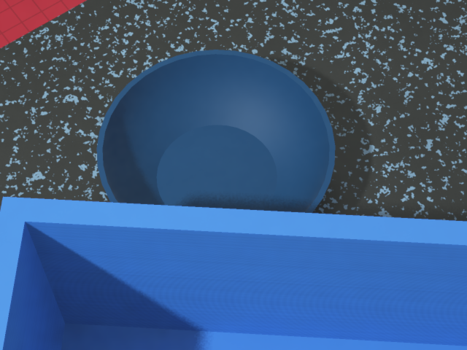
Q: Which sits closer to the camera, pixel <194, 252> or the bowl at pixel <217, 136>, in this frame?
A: Pixel <194, 252>.
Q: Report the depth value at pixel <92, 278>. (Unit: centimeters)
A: Approximately 48.1 centimetres.
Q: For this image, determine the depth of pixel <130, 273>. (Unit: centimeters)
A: Approximately 47.2 centimetres.
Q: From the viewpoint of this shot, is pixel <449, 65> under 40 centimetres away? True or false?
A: False.
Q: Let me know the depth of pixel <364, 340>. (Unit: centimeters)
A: Approximately 53.0 centimetres.
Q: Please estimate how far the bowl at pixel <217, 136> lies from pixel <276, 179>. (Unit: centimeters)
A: Approximately 4.2 centimetres.
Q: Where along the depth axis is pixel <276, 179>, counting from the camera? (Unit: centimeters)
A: Approximately 57.3 centimetres.
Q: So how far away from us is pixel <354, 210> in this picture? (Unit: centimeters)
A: Approximately 56.9 centimetres.
